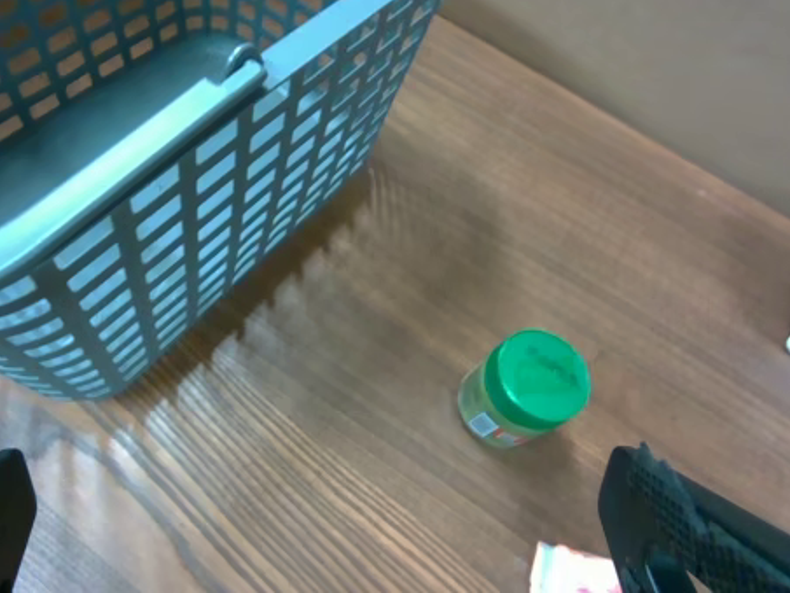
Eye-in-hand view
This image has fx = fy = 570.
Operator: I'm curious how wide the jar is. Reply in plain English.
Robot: In reality, the jar is 6.2 cm wide.
